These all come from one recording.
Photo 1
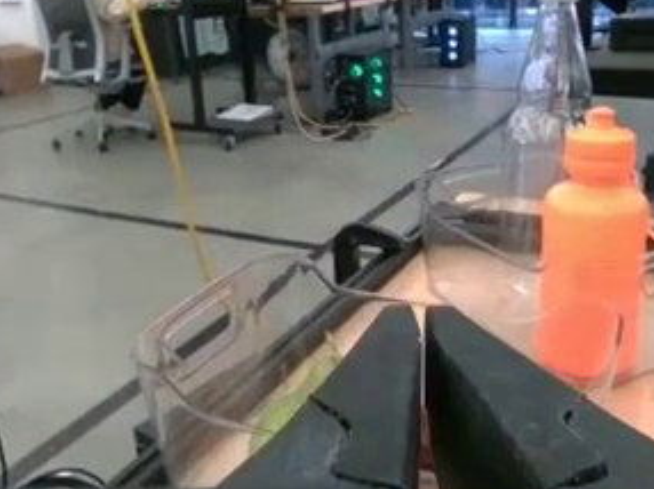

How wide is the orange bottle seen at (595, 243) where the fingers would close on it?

6.7 centimeters.

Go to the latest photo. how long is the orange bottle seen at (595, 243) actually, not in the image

19.3 centimeters.

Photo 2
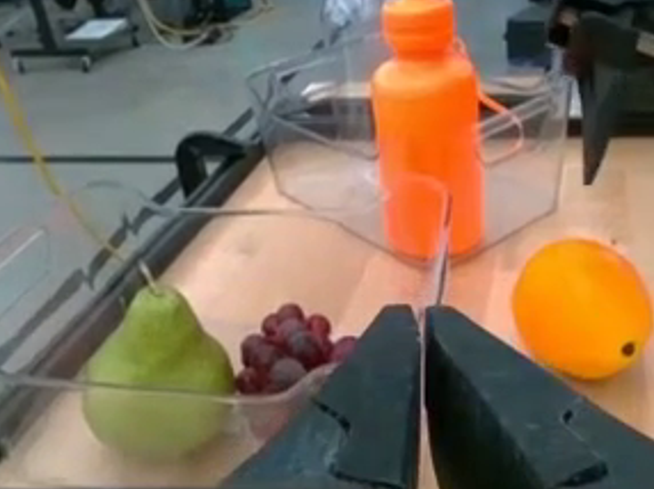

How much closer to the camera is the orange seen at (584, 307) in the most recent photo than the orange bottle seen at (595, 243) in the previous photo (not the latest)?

12.0 centimeters.

